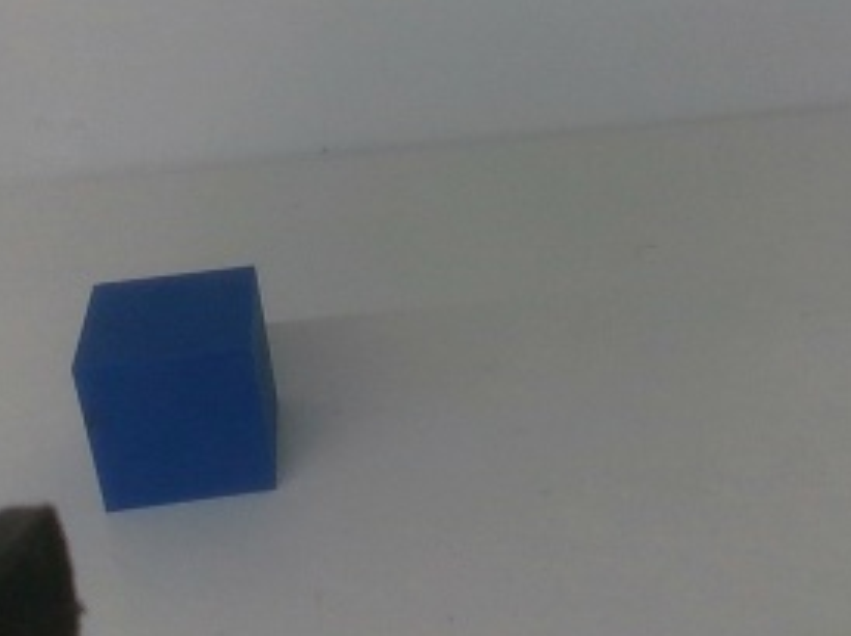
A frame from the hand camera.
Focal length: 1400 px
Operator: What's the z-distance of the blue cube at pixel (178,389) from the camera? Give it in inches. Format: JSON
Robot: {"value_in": 15.8}
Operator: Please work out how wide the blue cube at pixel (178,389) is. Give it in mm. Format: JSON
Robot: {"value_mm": 53}
